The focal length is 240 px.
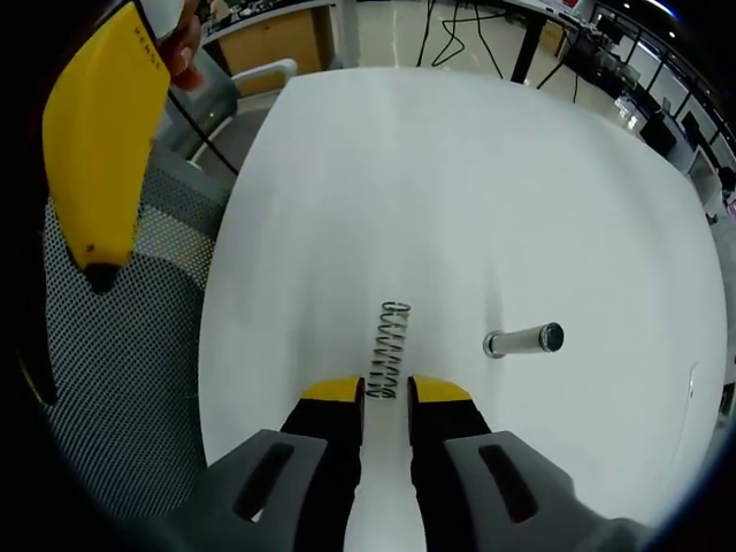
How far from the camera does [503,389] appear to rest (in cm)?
11.6

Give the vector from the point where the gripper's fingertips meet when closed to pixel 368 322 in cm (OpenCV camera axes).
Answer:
(-1.0, -3.4, 0.7)

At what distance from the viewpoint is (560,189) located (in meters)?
0.163

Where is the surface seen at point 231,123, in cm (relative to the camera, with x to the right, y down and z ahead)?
(-62.6, -63.7, 75.4)

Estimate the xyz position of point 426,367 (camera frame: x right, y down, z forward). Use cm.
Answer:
(2.6, 5.1, 12.3)

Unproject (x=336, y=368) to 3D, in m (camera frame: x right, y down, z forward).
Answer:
(-0.023, 0.052, 0.125)

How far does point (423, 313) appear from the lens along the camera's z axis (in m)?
0.133

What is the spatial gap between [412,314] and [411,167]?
0.357 feet

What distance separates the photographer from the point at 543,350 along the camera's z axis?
7.3 cm

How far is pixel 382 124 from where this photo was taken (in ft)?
0.622

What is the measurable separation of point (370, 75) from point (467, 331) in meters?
0.303

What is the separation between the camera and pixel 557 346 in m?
0.070

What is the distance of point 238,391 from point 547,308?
0.668ft

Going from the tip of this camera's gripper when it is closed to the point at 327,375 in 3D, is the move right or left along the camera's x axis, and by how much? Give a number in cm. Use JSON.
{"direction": "left", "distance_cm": 3.2}

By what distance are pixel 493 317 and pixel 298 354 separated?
11.5 centimetres

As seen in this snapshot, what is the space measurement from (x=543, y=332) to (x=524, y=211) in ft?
0.383

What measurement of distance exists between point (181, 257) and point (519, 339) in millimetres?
225

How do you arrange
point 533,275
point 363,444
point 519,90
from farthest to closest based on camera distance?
point 519,90
point 533,275
point 363,444

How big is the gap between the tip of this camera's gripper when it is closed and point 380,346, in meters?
0.022

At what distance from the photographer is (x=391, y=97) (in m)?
0.207

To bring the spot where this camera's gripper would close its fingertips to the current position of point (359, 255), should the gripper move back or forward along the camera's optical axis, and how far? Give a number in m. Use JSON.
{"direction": "forward", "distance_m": 0.021}

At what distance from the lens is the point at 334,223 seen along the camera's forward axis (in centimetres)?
15.5

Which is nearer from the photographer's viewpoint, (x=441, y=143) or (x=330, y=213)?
(x=330, y=213)

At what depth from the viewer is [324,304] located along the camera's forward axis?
0.451 feet

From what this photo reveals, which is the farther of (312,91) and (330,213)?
(312,91)

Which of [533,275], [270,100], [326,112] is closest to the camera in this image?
[533,275]

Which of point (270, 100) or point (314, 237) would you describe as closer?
point (314, 237)
